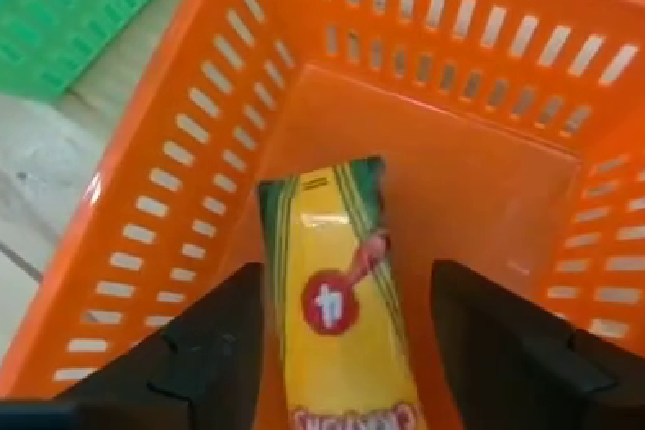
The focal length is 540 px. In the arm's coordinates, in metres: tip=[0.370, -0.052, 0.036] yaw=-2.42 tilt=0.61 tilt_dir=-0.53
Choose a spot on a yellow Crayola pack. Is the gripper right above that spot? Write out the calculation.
Yellow Crayola pack: at (329, 383)
Going straight down, the gripper lands at: (364, 294)
Gap right in the image ≈ -0.007 m
Gap up in the image ≈ -0.018 m
Image right, in the arm's axes = (cos(yaw), sin(yaw)) = (cos(-2.42), sin(-2.42)) = (-0.751, -0.661)
Image up, in the arm's axes = (-sin(yaw), cos(yaw)) = (0.661, -0.751)
Move = gap right × image right + gap up × image up = -0.007 × (-0.751, -0.661) + (-0.018) × (0.661, -0.751) = (-0.007, 0.018) m
Goal = tip + move = (0.370, -0.052) + (-0.007, 0.018) = (0.363, -0.034) m
Distance to move = √((-0.007)² + 0.018²) = 0.019 m
Lined up (within 0.02 m)? 0.019 < 0.02, so yes
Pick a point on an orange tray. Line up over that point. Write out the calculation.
Orange tray: at (547, 87)
Going straight down, the gripper lands at: (364, 294)
Gap right in the image ≈ 0.045 m
Gap up in the image ≈ 0.051 m
Image right, in the arm's axes = (cos(yaw), sin(yaw)) = (cos(-2.42), sin(-2.42)) = (-0.751, -0.661)
Image up, in the arm's axes = (-sin(yaw), cos(yaw)) = (0.661, -0.751)
Move = gap right × image right + gap up × image up = 0.045 × (-0.751, -0.661) + 0.051 × (0.661, -0.751) = (0.000, -0.068) m
Goal = tip + move = (0.370, -0.052) + (0.000, -0.068) = (0.370, -0.120) m
Distance to move = √(0.000² + (-0.068)²) = 0.068 m
Lined up already (within 0.02 m)? 0.068 ≥ 0.02, so no
